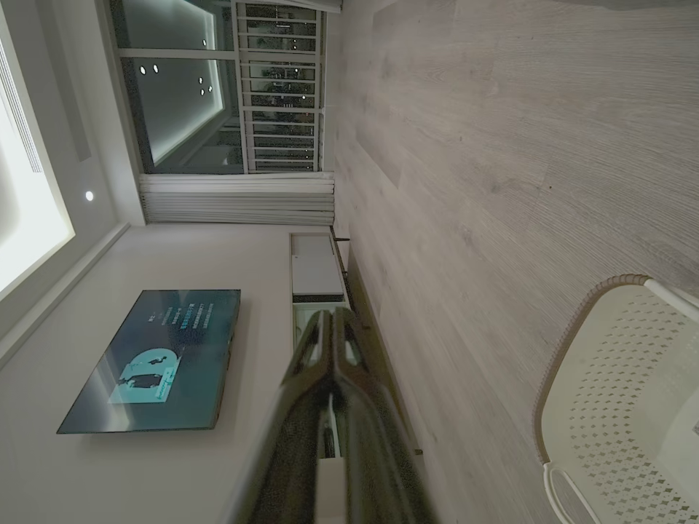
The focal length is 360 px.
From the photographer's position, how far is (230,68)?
13.070 ft

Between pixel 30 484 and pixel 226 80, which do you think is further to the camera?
pixel 226 80

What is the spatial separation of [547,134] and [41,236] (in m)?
3.917

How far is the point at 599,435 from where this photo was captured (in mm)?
505

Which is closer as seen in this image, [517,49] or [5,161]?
[517,49]

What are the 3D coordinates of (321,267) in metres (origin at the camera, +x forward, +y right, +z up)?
(2.550, -0.197, -0.044)

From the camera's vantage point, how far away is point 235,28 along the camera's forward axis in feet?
12.386

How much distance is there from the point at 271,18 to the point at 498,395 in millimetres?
4215

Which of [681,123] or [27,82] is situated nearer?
[681,123]

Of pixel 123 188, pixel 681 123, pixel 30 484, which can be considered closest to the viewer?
pixel 681 123

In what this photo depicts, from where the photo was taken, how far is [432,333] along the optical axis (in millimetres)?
1347

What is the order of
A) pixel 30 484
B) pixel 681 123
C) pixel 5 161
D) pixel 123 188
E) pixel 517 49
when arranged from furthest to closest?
pixel 123 188, pixel 5 161, pixel 30 484, pixel 517 49, pixel 681 123

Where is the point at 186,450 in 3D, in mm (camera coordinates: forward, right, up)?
(1704, -784, -912)

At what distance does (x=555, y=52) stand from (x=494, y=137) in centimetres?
24.0

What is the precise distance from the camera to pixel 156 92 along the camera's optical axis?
162.57 inches

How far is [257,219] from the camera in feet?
13.576

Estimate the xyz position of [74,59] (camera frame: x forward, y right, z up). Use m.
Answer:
(3.456, -2.778, 2.057)

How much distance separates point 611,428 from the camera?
19.89 inches

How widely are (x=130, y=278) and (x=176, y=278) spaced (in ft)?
1.297

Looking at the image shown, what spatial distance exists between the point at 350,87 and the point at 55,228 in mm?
2970

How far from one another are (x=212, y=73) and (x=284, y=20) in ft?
3.344

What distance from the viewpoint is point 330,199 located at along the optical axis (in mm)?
4169

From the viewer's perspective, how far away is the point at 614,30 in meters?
0.561
